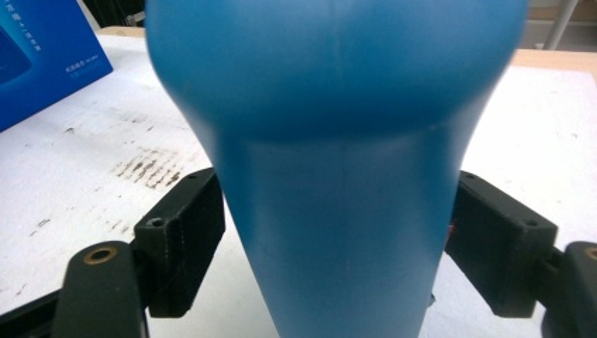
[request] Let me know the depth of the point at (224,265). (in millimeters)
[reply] 192 mm.
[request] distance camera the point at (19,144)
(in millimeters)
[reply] 331 mm.
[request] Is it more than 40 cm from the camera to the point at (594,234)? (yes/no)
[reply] no
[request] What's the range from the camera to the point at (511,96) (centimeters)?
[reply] Somewhere near 28.3 cm.
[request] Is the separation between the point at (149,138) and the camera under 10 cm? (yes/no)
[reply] no
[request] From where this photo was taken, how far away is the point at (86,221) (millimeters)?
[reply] Maybe 234 mm.
